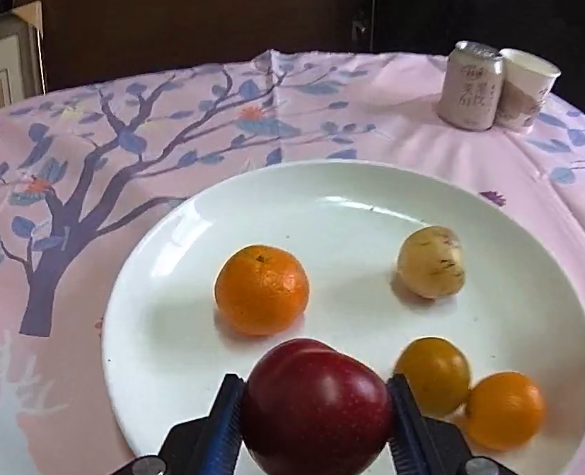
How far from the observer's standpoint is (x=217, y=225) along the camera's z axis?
27.2cm

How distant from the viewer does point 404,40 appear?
105.8cm

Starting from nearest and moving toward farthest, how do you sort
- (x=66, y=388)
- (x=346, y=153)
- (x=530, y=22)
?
(x=66, y=388), (x=346, y=153), (x=530, y=22)

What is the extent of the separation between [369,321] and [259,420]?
14.8 centimetres

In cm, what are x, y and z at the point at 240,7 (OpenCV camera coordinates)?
(-13.9, -59.6, 100.9)

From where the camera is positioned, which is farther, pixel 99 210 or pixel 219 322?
pixel 99 210

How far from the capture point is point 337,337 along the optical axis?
0.23 m

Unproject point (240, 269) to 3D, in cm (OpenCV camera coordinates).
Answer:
(-2.5, 1.5, 20.8)

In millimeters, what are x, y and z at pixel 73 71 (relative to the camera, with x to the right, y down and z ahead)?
(-570, -444, 975)

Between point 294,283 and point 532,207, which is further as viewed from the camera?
point 532,207

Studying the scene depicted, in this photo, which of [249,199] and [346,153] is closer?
[249,199]

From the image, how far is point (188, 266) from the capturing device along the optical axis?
0.25 meters

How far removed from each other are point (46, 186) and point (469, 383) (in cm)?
36.7

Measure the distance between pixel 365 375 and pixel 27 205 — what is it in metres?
0.34

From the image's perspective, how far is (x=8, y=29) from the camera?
0.83m

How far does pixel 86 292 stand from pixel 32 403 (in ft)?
0.27

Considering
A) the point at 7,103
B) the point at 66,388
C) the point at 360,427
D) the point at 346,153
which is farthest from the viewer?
the point at 7,103

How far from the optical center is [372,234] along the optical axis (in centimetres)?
28.4

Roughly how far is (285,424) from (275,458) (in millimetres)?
10

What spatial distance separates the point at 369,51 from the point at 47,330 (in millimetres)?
1080

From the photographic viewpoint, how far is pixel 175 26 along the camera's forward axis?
0.99m

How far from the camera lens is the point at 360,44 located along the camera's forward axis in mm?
1124

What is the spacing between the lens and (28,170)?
0.37m
